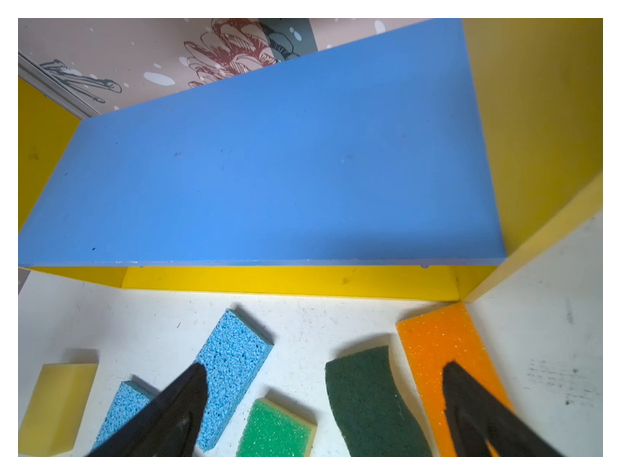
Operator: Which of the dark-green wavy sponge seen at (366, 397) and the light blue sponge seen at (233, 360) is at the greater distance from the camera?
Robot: the light blue sponge
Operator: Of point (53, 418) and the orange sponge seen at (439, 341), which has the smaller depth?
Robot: the orange sponge seen at (439, 341)
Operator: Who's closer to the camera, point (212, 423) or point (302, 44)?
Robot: point (212, 423)
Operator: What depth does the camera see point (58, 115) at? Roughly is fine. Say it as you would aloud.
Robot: fourteen inches
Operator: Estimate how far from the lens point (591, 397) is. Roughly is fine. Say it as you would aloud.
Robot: seven inches
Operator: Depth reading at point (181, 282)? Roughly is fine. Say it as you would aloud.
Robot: fifteen inches
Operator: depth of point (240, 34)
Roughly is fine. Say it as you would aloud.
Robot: eighteen inches
